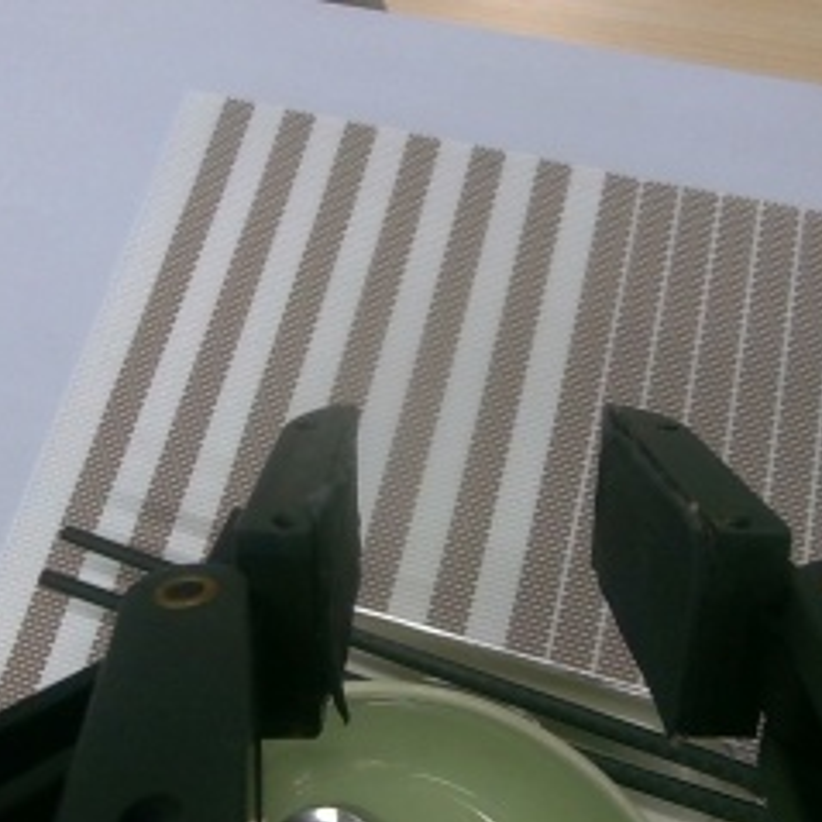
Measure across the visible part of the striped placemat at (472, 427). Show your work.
Real size ≈ 16.0 cm
Edge pixels: (458, 146), (483, 640)
Size in the image = √((483 − 458)² + (640 − 146)²) = 495 px
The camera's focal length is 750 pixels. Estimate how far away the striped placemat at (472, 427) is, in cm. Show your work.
Distance from the camera = focal length × real size / size in the image = 750 × 16.0 / 495 = 24.2 cm
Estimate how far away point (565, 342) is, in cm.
23.1
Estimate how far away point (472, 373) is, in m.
0.23
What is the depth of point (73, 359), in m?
0.24
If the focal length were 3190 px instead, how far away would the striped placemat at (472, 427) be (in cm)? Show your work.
Distance from the camera = focal length × real size / size in the image = 3190 × 16.0 / 495 = 103.1 cm
